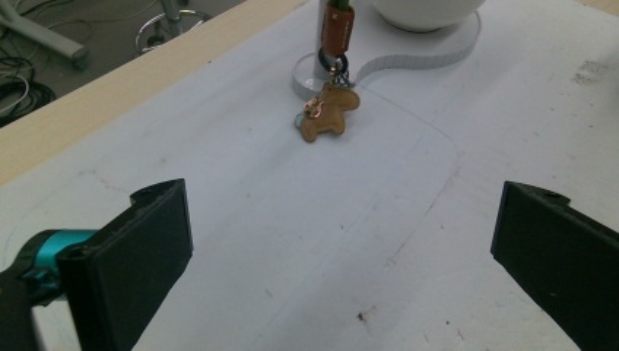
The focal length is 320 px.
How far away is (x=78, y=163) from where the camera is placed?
0.238m

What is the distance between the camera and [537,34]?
0.362 metres

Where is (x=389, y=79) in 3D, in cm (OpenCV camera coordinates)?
(7.6, -9.2, 30.5)

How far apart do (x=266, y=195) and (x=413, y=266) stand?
4.40 inches

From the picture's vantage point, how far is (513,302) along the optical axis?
197 mm

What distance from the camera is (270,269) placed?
20.1 cm

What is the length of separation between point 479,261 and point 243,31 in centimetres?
33.6

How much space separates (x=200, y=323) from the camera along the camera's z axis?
0.599 ft

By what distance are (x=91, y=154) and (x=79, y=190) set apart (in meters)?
0.033

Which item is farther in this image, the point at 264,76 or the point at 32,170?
the point at 264,76

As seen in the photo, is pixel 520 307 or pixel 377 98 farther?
pixel 377 98

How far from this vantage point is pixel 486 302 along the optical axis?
0.644 ft

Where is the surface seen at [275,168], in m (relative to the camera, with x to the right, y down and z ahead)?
(-0.026, -0.005, 0.243)

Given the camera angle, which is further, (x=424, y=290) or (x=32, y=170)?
(x=32, y=170)

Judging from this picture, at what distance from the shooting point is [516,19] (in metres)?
0.376

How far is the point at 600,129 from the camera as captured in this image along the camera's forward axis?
0.929ft

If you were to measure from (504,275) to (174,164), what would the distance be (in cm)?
24.5

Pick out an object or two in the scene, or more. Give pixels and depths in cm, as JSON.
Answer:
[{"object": "brown horse-shaped keychain", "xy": [329, 111], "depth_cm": 26.1}]
